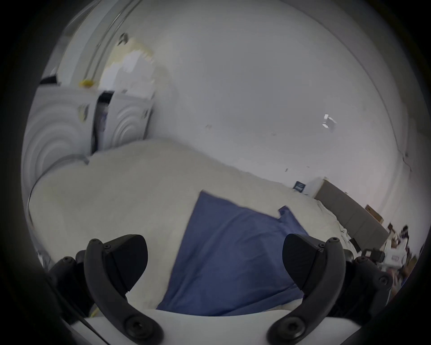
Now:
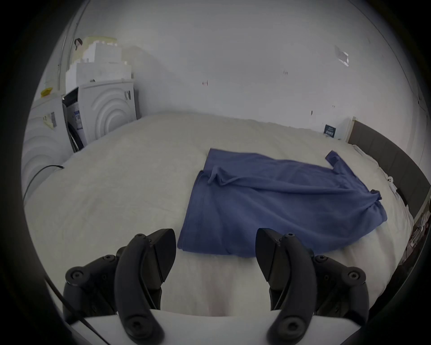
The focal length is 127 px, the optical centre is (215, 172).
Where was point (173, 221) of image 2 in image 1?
[180, 224]
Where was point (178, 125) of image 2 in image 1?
[181, 161]
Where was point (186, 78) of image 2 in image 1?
[194, 118]
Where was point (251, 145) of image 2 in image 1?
[227, 192]
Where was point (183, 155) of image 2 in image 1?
[184, 189]
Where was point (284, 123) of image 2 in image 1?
[261, 174]
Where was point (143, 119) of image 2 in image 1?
[153, 141]
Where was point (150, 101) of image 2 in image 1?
[159, 124]
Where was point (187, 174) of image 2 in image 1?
[187, 202]
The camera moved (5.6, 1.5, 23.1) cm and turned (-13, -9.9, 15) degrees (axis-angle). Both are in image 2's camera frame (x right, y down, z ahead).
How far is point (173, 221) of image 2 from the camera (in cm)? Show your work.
Same point in image 1: (180, 224)
Lens distortion: small
Without the rotation = (180, 224) rotated by (13, 9.9, -15) degrees = (214, 196)
Parallax in x = 214 - 173 = 41 px
Pixels from centre = 214 - 215 = -1 px
Depth = (focal length × move right - pixels from centre × move ahead) / parallax = (127 × 5.6 - (-1) × 23.1) / 41 = (711.2 - (-23.1)) / 41 = 734.3 / 41 = 17.9 cm
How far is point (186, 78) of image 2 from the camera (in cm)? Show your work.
Same point in image 1: (194, 118)
Lens distortion: too large to triangulate
Estimated depth ≈ 83.8 cm
